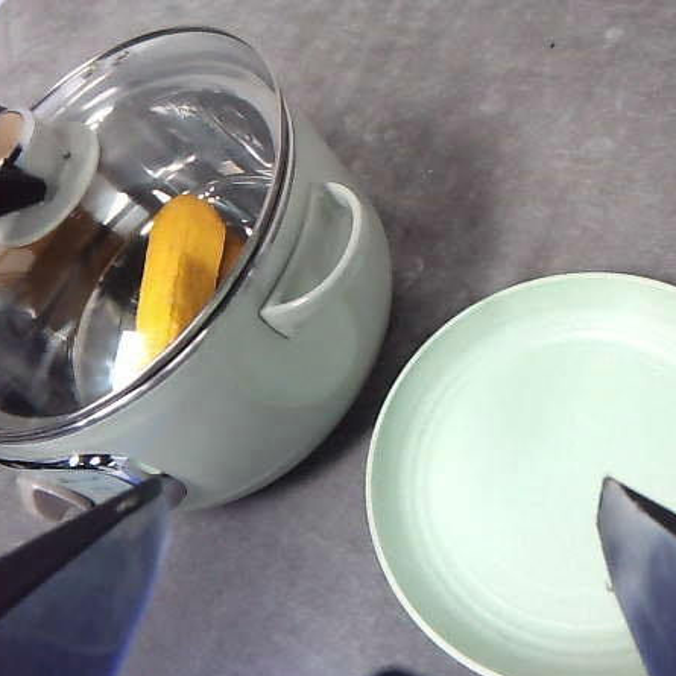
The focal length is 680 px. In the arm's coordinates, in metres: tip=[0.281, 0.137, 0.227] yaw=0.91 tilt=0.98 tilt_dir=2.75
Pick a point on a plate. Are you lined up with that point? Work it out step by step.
Plate: at (494, 473)
Spot straight below the gripper: (551, 660)
Offset right in the image ≈ -0.019 m
Offset up in the image ≈ 0.091 m
Image right, in the arm's axes = (cos(yaw), sin(yaw)) = (cos(0.91), sin(0.91)) = (0.614, 0.790)
Image up, in the arm's axes = (-sin(yaw), cos(yaw)) = (-0.790, 0.614)
Move = offset right × image right + offset up × image up = -0.019 × (0.614, 0.790) + 0.091 × (-0.790, 0.614) = (-0.084, 0.041) m
Target = tip + move = (0.281, 0.137) + (-0.084, 0.041) = (0.197, 0.178) m
Length of the move = √((-0.084)² + 0.041²) = 0.093 m
Lined up (within 0.02 m)? 0.093 ≥ 0.02, so no
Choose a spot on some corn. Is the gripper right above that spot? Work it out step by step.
Corn: at (183, 266)
Spot straight below the gripper: (551, 660)
Offset right in the image ≈ -0.174 m
Offset up in the image ≈ 0.207 m
Image right, in the arm's axes = (cos(yaw), sin(yaw)) = (cos(0.91), sin(0.91)) = (0.614, 0.790)
Image up, in the arm's axes = (-sin(yaw), cos(yaw)) = (-0.790, 0.614)
Move = offset right × image right + offset up × image up = -0.174 × (0.614, 0.790) + 0.207 × (-0.790, 0.614) = (-0.270, -0.010) m
Target = tip + move = (0.281, 0.137) + (-0.270, -0.010) = (0.011, 0.127) m
Length of the move = √((-0.270)² + (-0.010)²) = 0.270 m
Lined up (within 0.02 m)? 0.270 ≥ 0.02, so no
